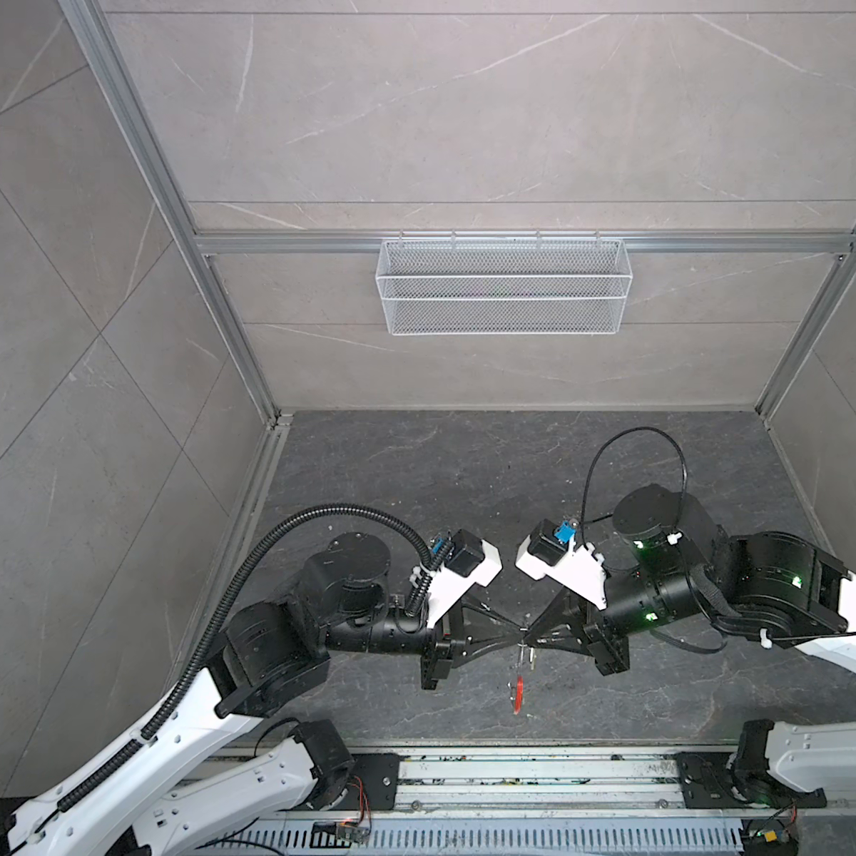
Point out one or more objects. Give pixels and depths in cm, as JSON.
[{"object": "aluminium base rail", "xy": [454, 802], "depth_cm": 74.2}]
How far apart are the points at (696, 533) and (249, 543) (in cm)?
89.3
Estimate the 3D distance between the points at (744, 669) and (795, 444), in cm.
56.5
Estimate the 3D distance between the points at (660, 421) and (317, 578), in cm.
97.1
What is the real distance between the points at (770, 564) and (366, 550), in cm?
33.5
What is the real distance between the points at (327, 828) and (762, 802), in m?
0.582
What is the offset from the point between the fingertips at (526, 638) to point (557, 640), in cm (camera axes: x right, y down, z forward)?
3.1, -0.3, -1.5
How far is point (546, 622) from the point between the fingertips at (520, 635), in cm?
4.2
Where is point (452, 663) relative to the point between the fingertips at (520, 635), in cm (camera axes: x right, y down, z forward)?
-6.9, 2.1, -2.3
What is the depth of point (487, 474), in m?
1.115
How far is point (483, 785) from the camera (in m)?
0.763
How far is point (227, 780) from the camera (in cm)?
56.6
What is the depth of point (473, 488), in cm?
108.7
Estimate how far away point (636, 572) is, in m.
0.489
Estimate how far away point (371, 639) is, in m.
0.482
